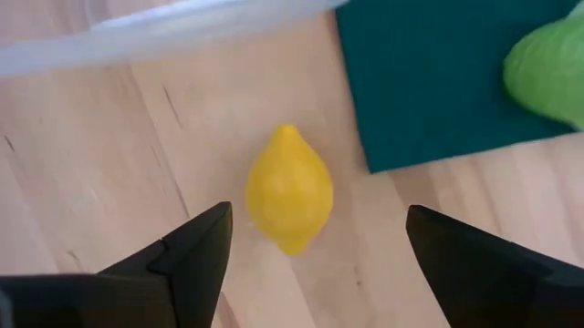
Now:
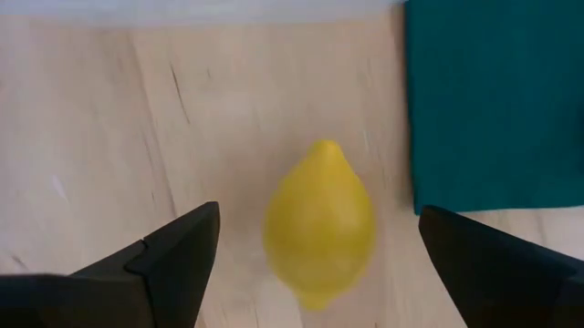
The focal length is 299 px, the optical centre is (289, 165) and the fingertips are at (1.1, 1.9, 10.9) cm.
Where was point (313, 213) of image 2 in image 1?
[279, 183]
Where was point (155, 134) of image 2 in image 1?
[158, 139]
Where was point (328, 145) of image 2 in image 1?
[285, 128]
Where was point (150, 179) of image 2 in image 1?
[159, 176]
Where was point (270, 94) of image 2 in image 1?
[242, 96]
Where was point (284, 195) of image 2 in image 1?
[257, 171]
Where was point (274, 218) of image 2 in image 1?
[252, 189]
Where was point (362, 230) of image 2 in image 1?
[322, 191]
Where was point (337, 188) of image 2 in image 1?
[294, 159]
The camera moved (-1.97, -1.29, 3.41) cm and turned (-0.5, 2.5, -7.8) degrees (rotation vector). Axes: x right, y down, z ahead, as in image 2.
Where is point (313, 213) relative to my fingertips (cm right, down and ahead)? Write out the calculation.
In image 1: (279, 183)
Lens distortion: small
With the camera's turn undone = (279, 183) rotated by (0.5, -2.5, 7.8) degrees = (264, 178)
Shift in x = 264 − 313 = -49 px
Pixels from centre = 264 − 289 = -25 px
Depth = (focal length × move right − pixels from centre × move ahead) / shift = (299 × (-1.97) − (-25) × 3.41) / (-49) = (-589.03 − (-85.25)) / (-49) = -503.78 / (-49) = 10.3 cm
Right of the camera = (x − centre x) × depth / focal length = (313 − 289) × 10.3 / 299 = 0.8 cm
Down from the camera = (y − centre y) × depth / focal length = (213 − 165) × 10.3 / 299 = 1.7 cm
Offset = (right, down, depth) − fingertips = (0.8, 1.7, 10.3) − (1.1, 1.9, 10.9) = (-0.3, -0.2, -0.6) cm
Would closing now pinch that exact spot? yes
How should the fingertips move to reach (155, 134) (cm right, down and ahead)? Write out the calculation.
In image 1: (158, 139)
Lens distortion: small
With the camera's turn undone = (158, 139) rotated by (0.5, -2.5, 7.8) degrees = (147, 117)
Shift in y = 117 − 134 = -17 px
Pixels from centre = 117 − 165 = -48 px
Depth = (focal length × move down − pixels from centre × move ahead) / shift = (299 × (-1.29) − (-48) × 3.41) / (-17) = (-385.71 − (-163.68)) / (-17) = -222.03 / (-17) = 13.1 cm
Right of the camera = (x − centre x) × depth / focal length = (155 − 289) × 13.1 / 299 = -5.9 cm
Down from the camera = (y − centre y) × depth / focal length = (134 − 165) × 13.1 / 299 = -1.4 cm
Offset = (right, down, depth) − fingertips = (-5.9, -1.4, 13.1) − (1.1, 1.9, 10.9) = (-7.0, -3.3, 2.2) cm
Would closing now pinch that exact spot? no
